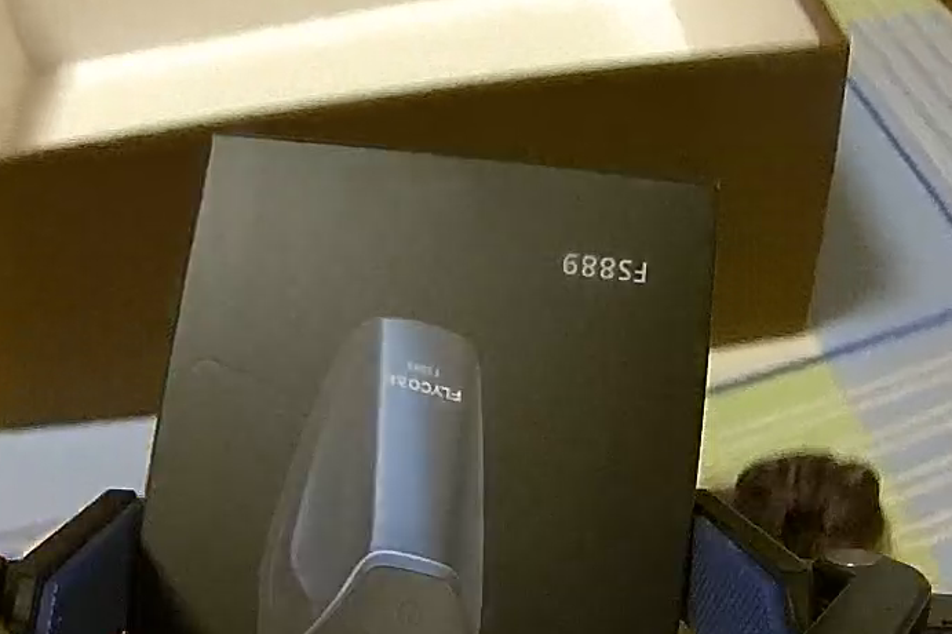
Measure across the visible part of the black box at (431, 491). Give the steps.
Physical span ≈ 7.0 cm
Endpoints: (152, 460), (690, 521)
Span in pixels = √((690 - 152)² + (521 - 460)²) = 541 px
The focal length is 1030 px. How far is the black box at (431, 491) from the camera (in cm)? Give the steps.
Distance from the camera = focal length · physical span / span in pixels = 1030 · 7.0 / 541 = 13.3 cm
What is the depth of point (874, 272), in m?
0.345
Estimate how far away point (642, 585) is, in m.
0.121
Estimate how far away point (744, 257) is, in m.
0.303
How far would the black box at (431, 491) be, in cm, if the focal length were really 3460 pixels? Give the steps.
Distance from the camera = focal length · physical span / span in pixels = 3460 · 7.0 / 541 = 44.8 cm
